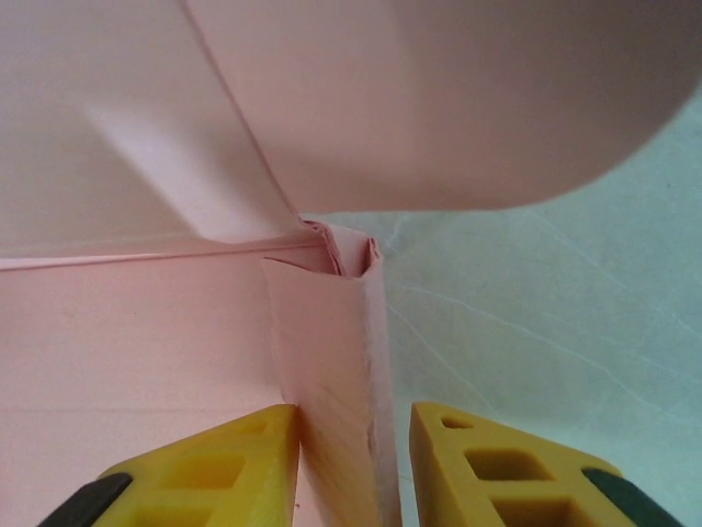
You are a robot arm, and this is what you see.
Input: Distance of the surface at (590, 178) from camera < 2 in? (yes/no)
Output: No
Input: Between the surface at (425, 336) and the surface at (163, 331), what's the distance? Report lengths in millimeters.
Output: Around 69 mm
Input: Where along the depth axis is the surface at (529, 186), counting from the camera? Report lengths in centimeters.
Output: Around 9.4 cm
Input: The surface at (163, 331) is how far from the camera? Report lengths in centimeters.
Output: Around 11.6 cm
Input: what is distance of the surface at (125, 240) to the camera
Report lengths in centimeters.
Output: Around 11.4 cm
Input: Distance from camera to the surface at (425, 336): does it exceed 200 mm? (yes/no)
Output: No
